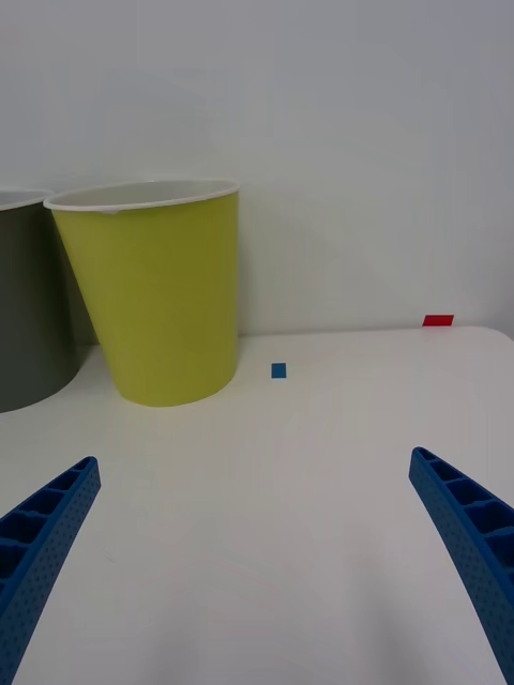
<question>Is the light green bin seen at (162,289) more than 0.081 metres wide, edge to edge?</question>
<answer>Yes</answer>
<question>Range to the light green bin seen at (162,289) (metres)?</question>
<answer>0.411 metres</answer>
